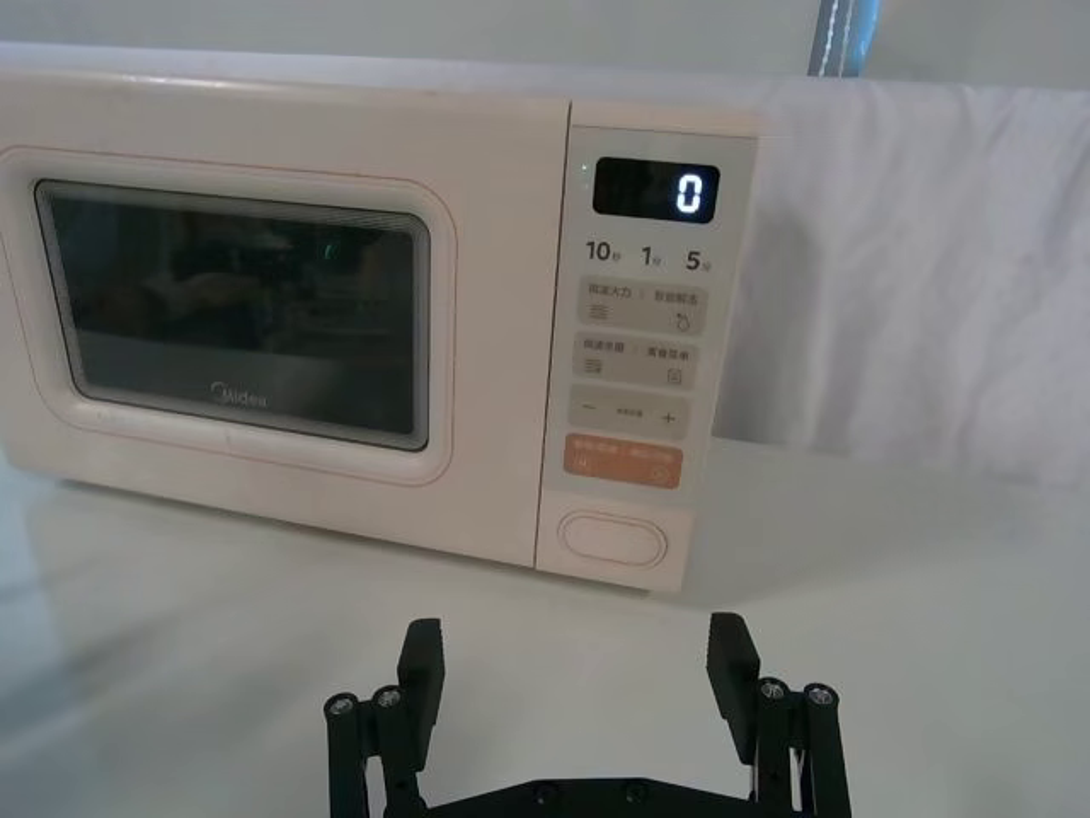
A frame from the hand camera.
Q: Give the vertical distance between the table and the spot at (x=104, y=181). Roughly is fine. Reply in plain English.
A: Relative to the table, the height of the spot at (x=104, y=181) is 20 cm.
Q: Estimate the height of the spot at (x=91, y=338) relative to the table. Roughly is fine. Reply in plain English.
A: Relative to the table, the height of the spot at (x=91, y=338) is 11 cm.
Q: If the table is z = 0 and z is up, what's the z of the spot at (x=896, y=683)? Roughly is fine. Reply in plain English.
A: Measured up from the table, the spot at (x=896, y=683) is at 0 cm.
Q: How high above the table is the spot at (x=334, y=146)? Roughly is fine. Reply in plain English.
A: Measured up from the table, the spot at (x=334, y=146) is at 22 cm.
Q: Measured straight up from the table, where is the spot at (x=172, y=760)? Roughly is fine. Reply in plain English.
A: Measured up from the table, the spot at (x=172, y=760) is at 0 cm.
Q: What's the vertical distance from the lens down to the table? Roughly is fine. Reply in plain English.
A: The lens's height over the table is 24 cm.
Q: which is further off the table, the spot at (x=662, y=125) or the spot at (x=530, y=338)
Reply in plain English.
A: The one that's higher is the spot at (x=662, y=125).
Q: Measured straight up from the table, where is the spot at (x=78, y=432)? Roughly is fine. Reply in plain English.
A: Measured up from the table, the spot at (x=78, y=432) is at 5 cm.
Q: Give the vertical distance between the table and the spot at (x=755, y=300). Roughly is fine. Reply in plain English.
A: Measured up from the table, the spot at (x=755, y=300) is at 10 cm.
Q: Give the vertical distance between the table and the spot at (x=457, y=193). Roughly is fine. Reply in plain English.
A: Relative to the table, the height of the spot at (x=457, y=193) is 21 cm.
